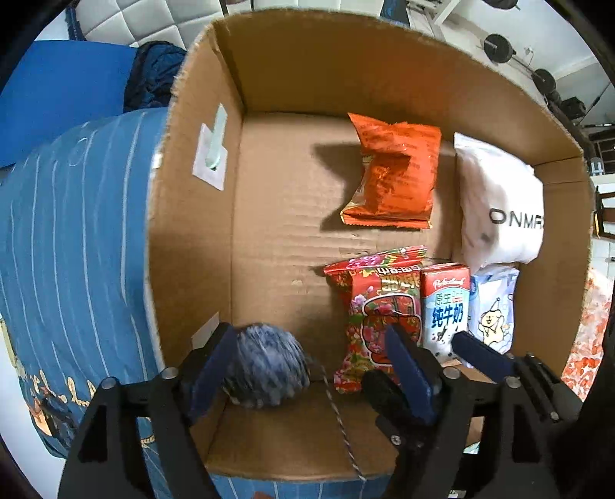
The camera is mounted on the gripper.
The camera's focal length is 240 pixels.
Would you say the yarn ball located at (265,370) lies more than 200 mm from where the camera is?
nope

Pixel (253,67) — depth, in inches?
4.7

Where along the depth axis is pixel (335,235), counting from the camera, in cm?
19.3

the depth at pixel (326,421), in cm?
14.0

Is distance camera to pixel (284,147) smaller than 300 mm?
yep

